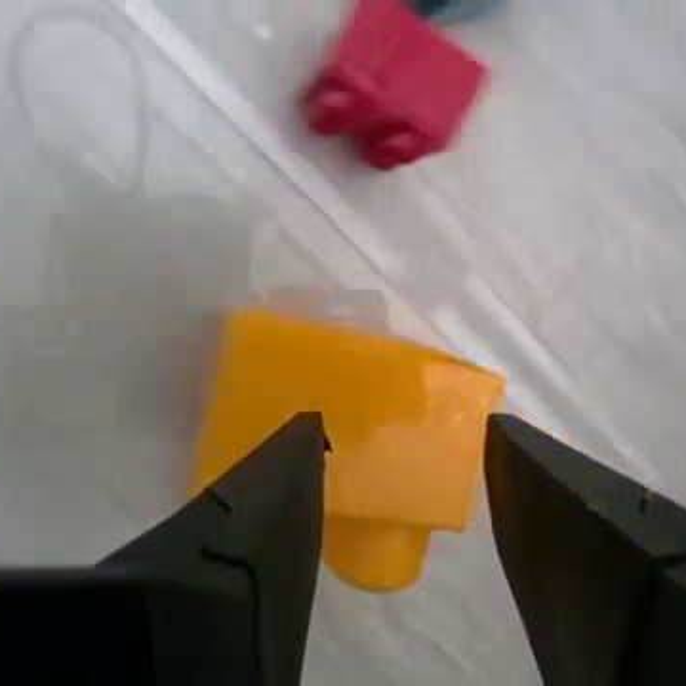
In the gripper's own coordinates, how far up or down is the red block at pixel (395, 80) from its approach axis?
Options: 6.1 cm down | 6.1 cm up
6.1 cm up
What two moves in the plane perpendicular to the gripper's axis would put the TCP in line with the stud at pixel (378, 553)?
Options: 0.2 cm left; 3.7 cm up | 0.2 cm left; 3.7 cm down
0.2 cm left; 3.7 cm down
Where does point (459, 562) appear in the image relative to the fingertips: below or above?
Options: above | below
below
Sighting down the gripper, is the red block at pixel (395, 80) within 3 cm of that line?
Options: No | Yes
No
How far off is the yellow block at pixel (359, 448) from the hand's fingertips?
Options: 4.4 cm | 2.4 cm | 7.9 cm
2.4 cm
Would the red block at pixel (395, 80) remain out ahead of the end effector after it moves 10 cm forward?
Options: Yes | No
No
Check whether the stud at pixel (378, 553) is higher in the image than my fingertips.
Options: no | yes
no
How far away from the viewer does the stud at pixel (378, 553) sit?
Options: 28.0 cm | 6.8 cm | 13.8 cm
13.8 cm
